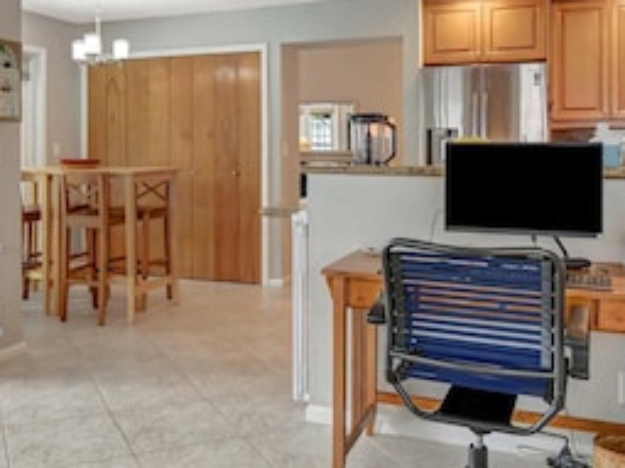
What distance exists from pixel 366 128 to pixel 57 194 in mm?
2491

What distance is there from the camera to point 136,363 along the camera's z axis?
4068 millimetres

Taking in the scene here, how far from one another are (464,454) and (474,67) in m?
2.99

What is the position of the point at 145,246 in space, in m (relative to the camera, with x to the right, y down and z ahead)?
(-1.27, 0.07, 5.41)

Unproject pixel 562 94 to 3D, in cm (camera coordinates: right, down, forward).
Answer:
(177, -102, 525)

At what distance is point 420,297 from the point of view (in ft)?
7.38

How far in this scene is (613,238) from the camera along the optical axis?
9.65 feet

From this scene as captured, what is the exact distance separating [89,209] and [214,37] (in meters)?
1.93

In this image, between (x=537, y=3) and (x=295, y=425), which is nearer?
(x=295, y=425)

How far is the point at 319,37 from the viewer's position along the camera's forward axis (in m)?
5.71

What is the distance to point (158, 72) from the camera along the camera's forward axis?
6.25 metres

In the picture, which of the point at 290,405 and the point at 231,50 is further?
the point at 231,50

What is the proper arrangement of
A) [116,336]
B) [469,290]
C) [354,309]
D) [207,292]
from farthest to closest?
[207,292]
[116,336]
[354,309]
[469,290]

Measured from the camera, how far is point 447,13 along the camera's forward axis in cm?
527

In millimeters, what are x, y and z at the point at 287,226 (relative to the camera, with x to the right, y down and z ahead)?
(-229, -87, 6177)

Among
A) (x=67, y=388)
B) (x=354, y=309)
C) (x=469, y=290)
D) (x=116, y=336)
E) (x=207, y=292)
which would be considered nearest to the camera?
(x=469, y=290)

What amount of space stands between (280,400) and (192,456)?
695 millimetres

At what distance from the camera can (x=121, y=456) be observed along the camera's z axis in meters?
2.94

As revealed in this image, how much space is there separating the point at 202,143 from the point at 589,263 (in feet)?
13.2

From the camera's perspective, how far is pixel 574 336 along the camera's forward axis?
2284 mm

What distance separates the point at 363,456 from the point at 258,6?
394 centimetres

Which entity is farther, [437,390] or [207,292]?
[207,292]

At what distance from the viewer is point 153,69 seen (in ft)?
20.5
